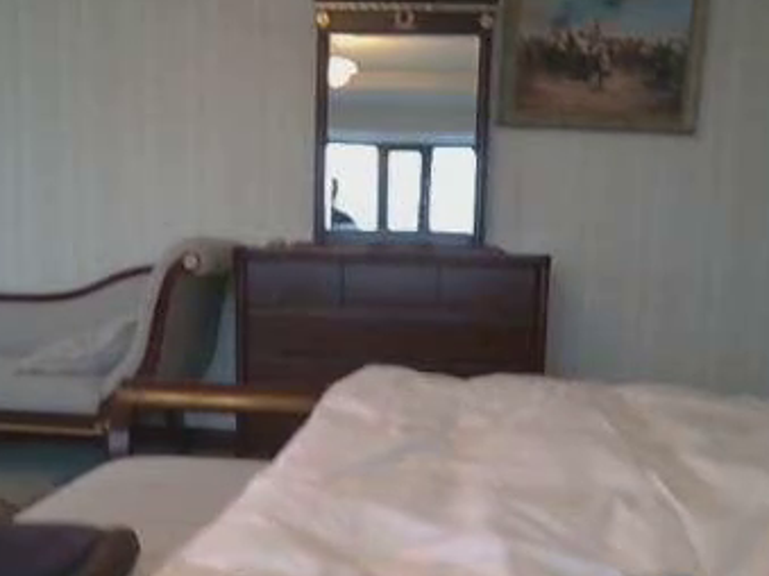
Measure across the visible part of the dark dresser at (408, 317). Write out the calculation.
Actual span ≈ 112.6 cm
Edges: (237, 317), (545, 317)
Span in pixels = 545 - 237 = 308 px
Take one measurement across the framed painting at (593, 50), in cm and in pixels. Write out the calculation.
Actual span ≈ 78.8 cm
Edges: (505, 46), (704, 55)
Span in pixels = √((704 - 505)² + (55 - 46)²) = 199 px
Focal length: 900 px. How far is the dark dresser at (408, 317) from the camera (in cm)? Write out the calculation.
Depth = focal length · actual span / span in pixels = 900 · 112.6 / 308 = 329.0 cm
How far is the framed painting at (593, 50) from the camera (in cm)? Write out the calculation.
Depth = focal length · actual span / span in pixels = 900 · 78.8 / 199 = 356.4 cm
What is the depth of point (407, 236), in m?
3.671
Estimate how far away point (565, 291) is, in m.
3.699
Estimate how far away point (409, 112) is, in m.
3.582
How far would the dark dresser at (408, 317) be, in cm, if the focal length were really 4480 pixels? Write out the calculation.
Depth = focal length · actual span / span in pixels = 4480 · 112.6 / 308 = 1637.8 cm
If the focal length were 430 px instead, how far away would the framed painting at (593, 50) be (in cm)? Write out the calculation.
Depth = focal length · actual span / span in pixels = 430 · 78.8 / 199 = 170.3 cm
